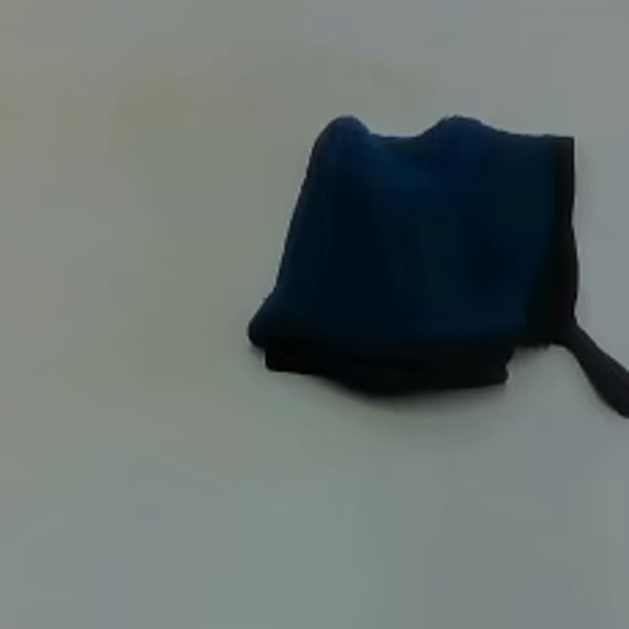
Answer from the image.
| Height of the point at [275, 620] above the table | 0mm |
